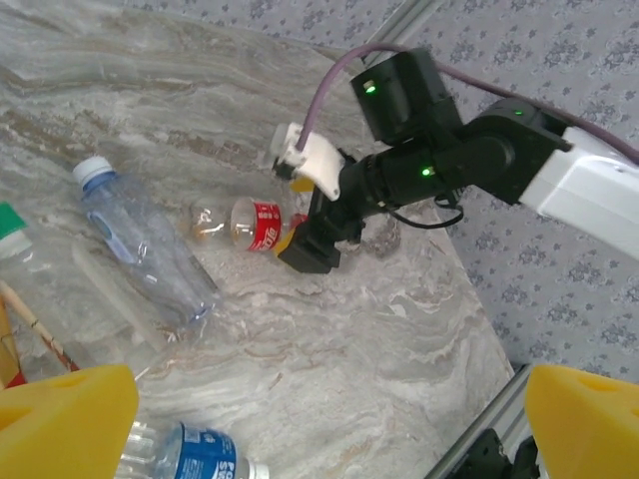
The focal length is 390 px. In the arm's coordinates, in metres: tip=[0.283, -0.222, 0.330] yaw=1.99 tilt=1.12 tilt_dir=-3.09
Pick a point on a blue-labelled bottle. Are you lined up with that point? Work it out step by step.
Blue-labelled bottle: pixel (185, 454)
Where the gripper would land, going straight down: (98, 449)
Error right in the image ≈ 0.052 m
Error up in the image ≈ -0.004 m
Image right, in the arm's axes = (cos(yaw), sin(yaw)) = (cos(1.99), sin(1.99)) = (-0.407, 0.913)
Image up, in the arm's axes = (-sin(yaw), cos(yaw)) = (-0.913, -0.407)
Move = error right * image right + error up * image up = 0.052 * (-0.407, 0.913) + (-0.004) * (-0.913, -0.407) = (-0.018, 0.049) m
Target = tip + move = (0.283, -0.222) + (-0.018, 0.049) = (0.265, -0.173) m
Length of the move = sqrt((-0.018)^2 + 0.049^2) = 0.052 m
Lined up (within 0.02 m)? 0.052 >= 0.02, so no
